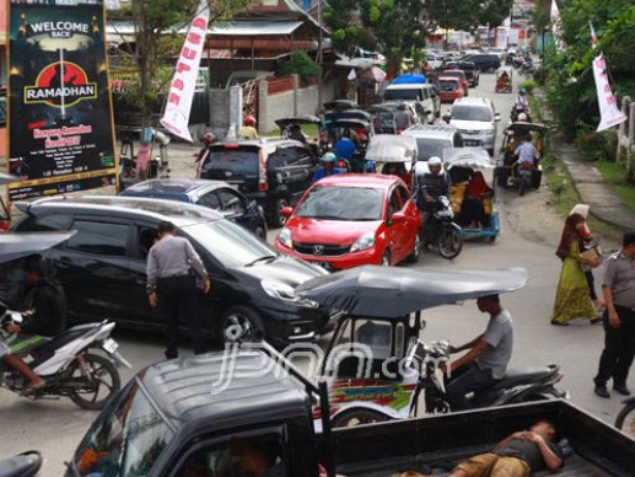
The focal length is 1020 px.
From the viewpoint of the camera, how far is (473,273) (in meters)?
8.33

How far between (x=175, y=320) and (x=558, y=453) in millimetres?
5205

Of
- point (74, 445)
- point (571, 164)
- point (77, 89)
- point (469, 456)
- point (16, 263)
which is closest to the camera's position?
point (469, 456)

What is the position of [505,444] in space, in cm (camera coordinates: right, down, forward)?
(127, 139, 688)

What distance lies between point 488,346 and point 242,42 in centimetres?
3615

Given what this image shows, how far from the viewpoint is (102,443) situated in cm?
573

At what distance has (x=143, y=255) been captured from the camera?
11.9m

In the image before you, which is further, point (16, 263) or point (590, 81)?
point (590, 81)

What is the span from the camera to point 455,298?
7.73m

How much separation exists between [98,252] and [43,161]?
720cm

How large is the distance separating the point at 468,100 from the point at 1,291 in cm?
2549

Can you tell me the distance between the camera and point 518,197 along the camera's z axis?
2490 cm

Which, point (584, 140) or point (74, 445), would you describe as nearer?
point (74, 445)

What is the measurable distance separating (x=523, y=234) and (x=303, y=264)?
9.09 meters

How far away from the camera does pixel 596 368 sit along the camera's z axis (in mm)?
11431

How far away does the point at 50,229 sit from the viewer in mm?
12361

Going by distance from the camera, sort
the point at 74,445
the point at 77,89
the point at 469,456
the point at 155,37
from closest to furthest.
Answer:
1. the point at 469,456
2. the point at 74,445
3. the point at 77,89
4. the point at 155,37

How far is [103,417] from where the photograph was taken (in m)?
5.99

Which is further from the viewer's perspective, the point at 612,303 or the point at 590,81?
the point at 590,81

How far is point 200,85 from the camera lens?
34317 millimetres

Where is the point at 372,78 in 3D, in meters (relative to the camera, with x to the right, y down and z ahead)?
(2.62, -7.60, 48.32)

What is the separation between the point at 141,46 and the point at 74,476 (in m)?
19.1

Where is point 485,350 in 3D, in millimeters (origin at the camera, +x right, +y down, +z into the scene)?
(1409, 941, 8511)
